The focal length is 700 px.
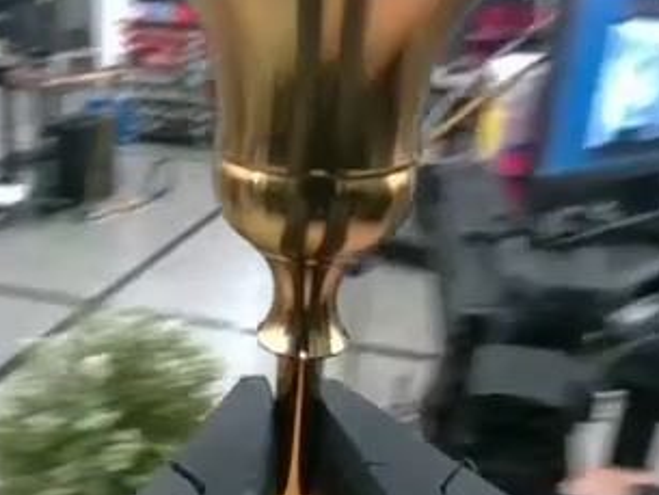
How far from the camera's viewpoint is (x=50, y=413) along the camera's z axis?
1.245 ft

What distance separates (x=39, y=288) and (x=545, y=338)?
309.8cm

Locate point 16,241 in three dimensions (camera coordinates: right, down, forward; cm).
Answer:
(-175.3, -4.1, 372.2)

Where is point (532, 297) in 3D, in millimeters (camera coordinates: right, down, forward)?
(111, 28, 409)

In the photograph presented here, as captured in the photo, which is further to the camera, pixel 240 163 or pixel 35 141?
pixel 35 141

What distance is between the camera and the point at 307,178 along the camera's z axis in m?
0.083

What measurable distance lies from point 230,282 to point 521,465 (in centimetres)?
315.0

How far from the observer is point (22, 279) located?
10.582 feet

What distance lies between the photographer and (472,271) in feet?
1.778

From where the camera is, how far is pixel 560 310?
1.344 feet

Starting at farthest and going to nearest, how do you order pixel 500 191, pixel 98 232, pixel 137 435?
pixel 98 232 > pixel 500 191 > pixel 137 435

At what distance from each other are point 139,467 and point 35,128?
4.608 meters

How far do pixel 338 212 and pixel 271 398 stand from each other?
0.029 m

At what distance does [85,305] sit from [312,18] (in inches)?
125.09

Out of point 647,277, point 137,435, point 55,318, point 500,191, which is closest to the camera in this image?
point 137,435

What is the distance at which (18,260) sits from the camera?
3.472m

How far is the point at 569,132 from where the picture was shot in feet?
2.633

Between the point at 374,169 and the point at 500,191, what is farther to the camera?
the point at 500,191

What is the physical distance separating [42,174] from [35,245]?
2.594ft

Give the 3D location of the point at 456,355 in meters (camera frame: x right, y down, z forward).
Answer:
(0.083, 0.072, 0.478)

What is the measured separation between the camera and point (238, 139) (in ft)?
0.275

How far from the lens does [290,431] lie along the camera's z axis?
9.7 centimetres

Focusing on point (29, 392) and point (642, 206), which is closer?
point (29, 392)
